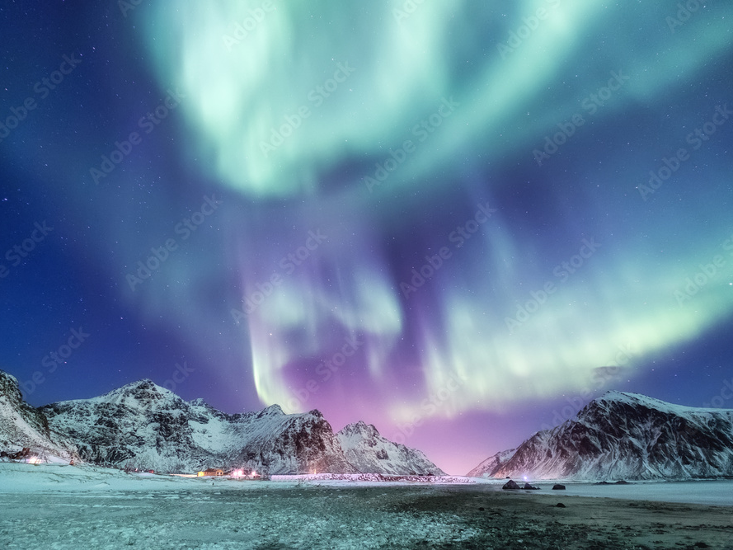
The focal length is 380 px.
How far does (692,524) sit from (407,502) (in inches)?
1007

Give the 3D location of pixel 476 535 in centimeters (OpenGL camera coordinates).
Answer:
(520, -1248, -1854)

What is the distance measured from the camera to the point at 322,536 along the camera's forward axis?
17.7 meters

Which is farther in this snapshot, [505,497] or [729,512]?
[505,497]

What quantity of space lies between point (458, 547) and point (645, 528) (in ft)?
44.9

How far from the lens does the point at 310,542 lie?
52.7 ft

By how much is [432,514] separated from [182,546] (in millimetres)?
20323

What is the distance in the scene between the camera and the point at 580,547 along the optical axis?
15.9 metres

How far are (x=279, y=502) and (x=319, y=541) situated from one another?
24641mm

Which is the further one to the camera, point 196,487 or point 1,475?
point 196,487

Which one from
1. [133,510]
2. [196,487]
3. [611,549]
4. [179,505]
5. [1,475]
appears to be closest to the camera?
[611,549]

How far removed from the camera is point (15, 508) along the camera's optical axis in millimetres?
22312

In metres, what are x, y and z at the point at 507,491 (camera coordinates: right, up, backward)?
(27.31, -42.35, -75.82)

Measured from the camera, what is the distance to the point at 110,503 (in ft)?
93.7

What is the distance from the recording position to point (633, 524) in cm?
2346

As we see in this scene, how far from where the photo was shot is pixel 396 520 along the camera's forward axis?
24586mm

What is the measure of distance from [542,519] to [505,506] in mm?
13139

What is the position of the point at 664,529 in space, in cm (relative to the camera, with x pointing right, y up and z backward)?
(1598, -1374, -2122)

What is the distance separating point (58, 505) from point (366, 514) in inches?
821

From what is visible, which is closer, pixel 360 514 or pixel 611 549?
pixel 611 549

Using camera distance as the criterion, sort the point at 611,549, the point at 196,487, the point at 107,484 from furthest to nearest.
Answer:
the point at 196,487, the point at 107,484, the point at 611,549

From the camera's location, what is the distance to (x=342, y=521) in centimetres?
2371

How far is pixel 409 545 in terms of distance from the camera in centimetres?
1599
